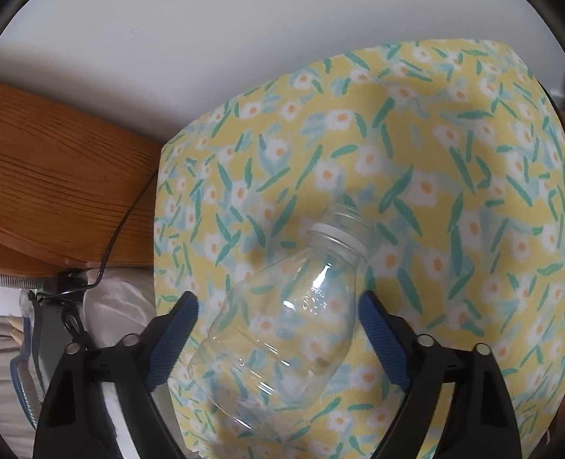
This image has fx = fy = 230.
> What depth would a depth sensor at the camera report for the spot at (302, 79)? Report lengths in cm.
15.0 cm
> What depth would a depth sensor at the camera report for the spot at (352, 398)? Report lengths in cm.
10.9 cm
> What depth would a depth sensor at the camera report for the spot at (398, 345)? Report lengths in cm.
6.9 cm
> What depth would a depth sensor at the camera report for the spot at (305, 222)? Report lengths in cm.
13.8 cm
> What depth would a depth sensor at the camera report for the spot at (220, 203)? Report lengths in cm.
17.1 cm
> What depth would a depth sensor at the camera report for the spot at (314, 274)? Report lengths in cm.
13.1 cm
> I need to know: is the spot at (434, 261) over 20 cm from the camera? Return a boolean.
false
